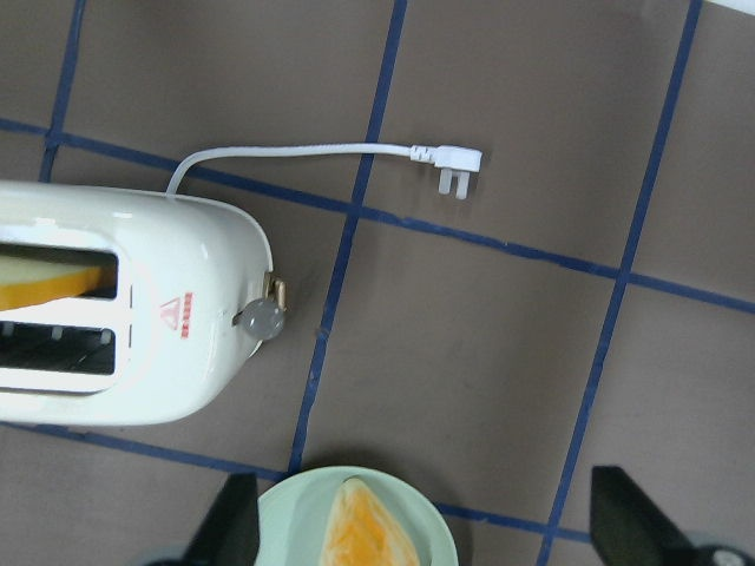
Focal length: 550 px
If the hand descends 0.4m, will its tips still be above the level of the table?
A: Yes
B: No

B

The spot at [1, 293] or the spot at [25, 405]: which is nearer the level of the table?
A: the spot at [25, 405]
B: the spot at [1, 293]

A

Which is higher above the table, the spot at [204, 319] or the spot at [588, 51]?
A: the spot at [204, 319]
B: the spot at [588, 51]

A

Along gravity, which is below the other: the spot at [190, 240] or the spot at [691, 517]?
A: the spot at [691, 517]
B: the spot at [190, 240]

A

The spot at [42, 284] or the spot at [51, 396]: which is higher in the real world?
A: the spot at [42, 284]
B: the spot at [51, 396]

A

